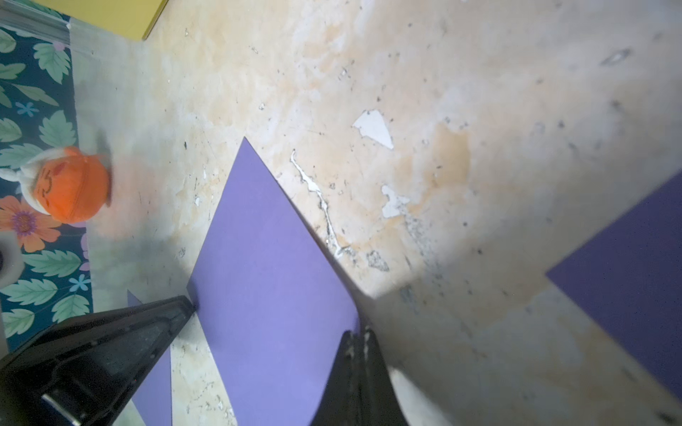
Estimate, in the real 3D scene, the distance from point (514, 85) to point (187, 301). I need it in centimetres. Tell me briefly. I get 23.8 centimetres.
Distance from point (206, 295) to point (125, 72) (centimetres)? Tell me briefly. Best guess: 28.4 centimetres.
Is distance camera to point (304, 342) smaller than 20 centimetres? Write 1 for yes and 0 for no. 1
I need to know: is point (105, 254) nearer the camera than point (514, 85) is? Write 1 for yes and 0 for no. 0
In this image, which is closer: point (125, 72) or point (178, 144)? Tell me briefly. It looks like point (178, 144) is nearer.
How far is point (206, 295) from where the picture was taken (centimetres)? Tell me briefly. 18.3 centimetres, roughly.
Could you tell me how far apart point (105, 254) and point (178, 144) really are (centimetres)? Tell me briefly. Estimated: 32.5 centimetres.
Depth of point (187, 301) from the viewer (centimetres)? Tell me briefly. Depth: 18.9 centimetres.
